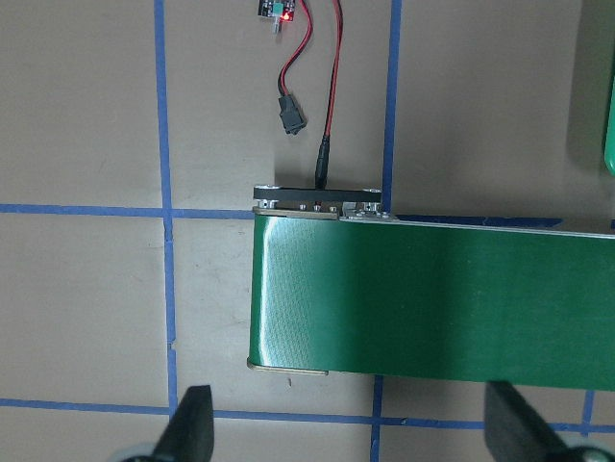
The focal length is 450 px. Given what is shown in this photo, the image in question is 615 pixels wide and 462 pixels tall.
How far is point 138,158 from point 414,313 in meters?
0.328

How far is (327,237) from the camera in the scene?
1.349ft

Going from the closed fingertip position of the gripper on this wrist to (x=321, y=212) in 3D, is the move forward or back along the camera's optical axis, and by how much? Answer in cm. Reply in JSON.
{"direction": "forward", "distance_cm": 25.0}

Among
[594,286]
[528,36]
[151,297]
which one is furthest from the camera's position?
[151,297]

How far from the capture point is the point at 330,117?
1.520 feet

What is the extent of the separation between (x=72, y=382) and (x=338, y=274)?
14.09 inches

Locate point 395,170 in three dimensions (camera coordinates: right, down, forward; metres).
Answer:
(0.090, -0.065, 0.471)

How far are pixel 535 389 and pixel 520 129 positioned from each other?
0.291 metres

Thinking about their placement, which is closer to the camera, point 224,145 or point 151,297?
point 224,145

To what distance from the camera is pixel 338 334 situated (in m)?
0.425

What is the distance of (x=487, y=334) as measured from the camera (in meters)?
0.417

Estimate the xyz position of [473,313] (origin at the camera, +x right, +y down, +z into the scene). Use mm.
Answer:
(152, 75, 415)

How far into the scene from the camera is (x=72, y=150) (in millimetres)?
482

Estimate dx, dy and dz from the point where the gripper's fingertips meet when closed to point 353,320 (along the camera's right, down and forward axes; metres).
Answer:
(0.028, 0.025, 0.262)

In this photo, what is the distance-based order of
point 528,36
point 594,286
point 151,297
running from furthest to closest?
point 151,297, point 528,36, point 594,286

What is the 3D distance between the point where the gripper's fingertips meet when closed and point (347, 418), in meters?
0.395

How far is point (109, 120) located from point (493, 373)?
46.6cm

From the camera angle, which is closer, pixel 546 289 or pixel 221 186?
pixel 546 289

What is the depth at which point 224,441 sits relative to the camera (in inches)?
21.03

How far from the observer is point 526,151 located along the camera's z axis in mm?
462

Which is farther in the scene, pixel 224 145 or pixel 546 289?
pixel 224 145

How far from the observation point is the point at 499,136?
0.460 meters

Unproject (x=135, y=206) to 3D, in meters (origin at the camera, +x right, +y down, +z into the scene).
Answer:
(-0.192, -0.029, 0.489)

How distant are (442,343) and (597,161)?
251mm

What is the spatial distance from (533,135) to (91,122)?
18.28 inches

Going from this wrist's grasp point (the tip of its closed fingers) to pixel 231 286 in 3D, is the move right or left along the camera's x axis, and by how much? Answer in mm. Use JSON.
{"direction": "left", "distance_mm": 101}

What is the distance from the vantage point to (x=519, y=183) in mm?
468
